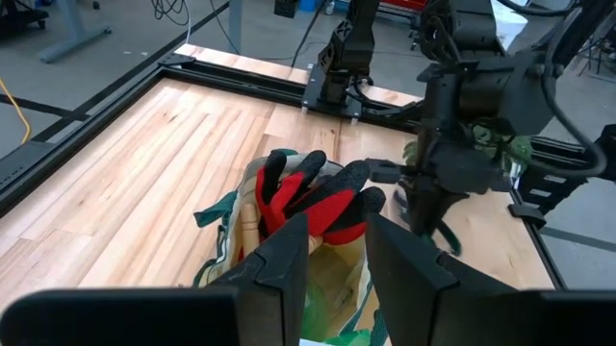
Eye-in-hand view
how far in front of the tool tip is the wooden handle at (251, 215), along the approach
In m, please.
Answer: Roughly 0.134m ahead of the tips.
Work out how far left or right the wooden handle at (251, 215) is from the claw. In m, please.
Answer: Something like 0.059m to the left.
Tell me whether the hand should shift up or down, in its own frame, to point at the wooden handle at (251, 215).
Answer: It's down.
